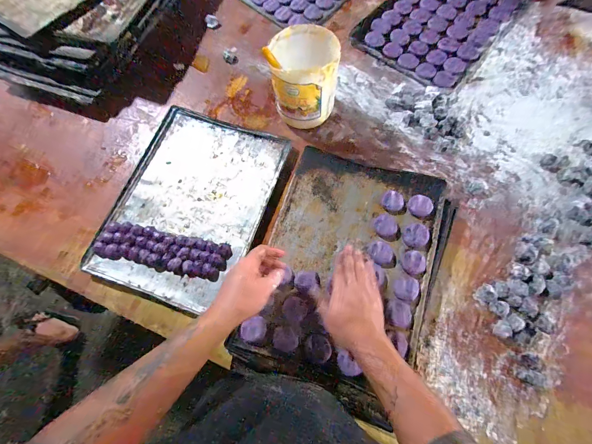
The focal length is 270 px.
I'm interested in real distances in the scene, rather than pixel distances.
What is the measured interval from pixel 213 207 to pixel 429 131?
55.2 cm

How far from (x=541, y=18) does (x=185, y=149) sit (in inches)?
41.91

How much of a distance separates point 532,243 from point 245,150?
664 mm

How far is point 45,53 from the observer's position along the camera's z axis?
67.6cm

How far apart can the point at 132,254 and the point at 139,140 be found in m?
0.308

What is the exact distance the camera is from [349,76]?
0.735m

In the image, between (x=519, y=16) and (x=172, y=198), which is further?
(x=519, y=16)

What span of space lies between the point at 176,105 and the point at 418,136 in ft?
2.083

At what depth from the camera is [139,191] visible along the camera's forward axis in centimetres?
63.7

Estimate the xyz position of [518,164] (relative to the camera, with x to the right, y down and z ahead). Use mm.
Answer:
(525, -137, 631)

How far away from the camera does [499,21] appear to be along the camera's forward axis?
0.758 metres

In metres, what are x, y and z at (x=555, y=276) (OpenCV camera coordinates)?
(0.527, 0.111, 0.544)

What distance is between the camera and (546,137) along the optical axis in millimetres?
642

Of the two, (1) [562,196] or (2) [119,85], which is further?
(2) [119,85]

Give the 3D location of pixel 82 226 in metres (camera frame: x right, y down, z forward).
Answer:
(-0.570, 0.011, 0.712)

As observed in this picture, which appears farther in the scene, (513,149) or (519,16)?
(519,16)

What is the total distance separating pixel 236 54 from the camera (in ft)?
2.521

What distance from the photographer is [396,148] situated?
2.157 feet

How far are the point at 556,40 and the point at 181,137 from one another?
105.9 cm

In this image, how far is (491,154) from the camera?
0.644 metres

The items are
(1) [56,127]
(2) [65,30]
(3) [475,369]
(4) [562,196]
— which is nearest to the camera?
(3) [475,369]

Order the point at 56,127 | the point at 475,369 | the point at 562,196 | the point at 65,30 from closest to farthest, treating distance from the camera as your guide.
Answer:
1. the point at 475,369
2. the point at 562,196
3. the point at 65,30
4. the point at 56,127

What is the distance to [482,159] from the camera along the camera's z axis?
0.644 meters
